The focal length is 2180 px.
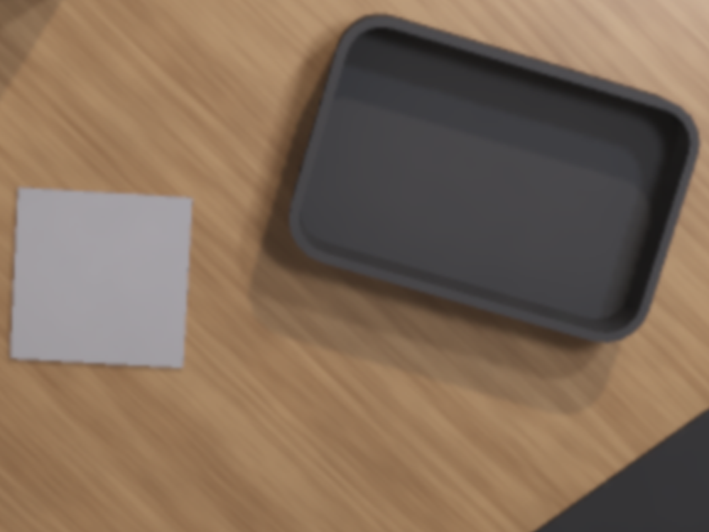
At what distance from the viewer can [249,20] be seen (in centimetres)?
135.7

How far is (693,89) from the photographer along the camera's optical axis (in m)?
1.369

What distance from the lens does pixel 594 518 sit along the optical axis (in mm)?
1401

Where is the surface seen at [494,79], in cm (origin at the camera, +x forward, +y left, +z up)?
(136.3, -8.8, 11.7)

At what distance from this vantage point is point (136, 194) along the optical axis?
1.370m

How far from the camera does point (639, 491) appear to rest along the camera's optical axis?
139.8 centimetres

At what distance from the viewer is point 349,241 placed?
4.518 ft

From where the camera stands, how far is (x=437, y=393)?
4.581 ft

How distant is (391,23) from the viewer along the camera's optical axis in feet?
4.290

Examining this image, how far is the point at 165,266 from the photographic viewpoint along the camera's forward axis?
1377 mm
